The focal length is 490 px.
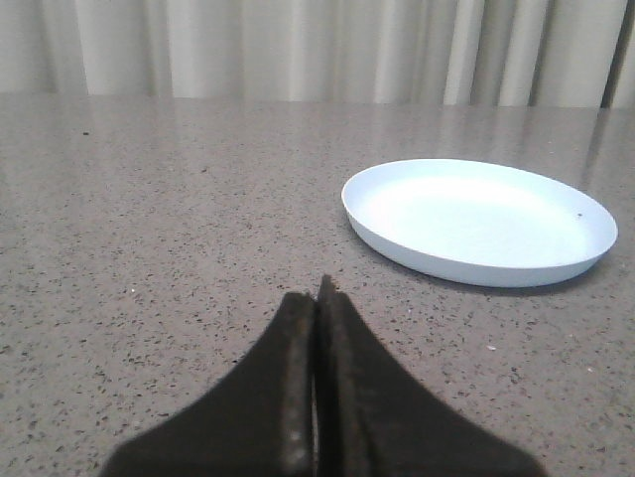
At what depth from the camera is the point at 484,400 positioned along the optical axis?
0.206m

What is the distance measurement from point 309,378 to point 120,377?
0.524ft

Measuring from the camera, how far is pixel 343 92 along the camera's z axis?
0.763m

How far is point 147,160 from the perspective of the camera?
47.3cm

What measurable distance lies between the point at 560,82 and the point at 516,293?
1.977 feet

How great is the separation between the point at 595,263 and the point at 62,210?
0.374 metres

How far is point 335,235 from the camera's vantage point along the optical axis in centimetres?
34.1

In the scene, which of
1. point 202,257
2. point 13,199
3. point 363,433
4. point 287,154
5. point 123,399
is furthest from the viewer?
point 287,154

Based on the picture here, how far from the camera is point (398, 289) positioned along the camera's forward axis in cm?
28.2

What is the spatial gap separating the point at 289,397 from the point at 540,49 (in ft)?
2.654

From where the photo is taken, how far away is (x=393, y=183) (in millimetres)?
416

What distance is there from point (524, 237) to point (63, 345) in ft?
0.962

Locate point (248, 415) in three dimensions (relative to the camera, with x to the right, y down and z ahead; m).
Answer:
(-0.010, 0.027, 0.067)

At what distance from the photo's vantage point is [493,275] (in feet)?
0.893

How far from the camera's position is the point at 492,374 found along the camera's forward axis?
221 millimetres

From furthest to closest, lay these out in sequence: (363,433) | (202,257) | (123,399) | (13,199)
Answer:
1. (13,199)
2. (202,257)
3. (123,399)
4. (363,433)

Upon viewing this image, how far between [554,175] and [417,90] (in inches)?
13.42

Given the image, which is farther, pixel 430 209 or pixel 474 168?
pixel 474 168

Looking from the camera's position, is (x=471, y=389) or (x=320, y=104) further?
(x=320, y=104)

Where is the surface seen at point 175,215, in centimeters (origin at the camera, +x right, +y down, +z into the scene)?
(-10.7, -0.1, 36.3)

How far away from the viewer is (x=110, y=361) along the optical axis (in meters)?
0.221

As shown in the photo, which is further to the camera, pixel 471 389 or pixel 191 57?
pixel 191 57

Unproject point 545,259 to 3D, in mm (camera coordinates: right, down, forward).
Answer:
(147, 28, 317)
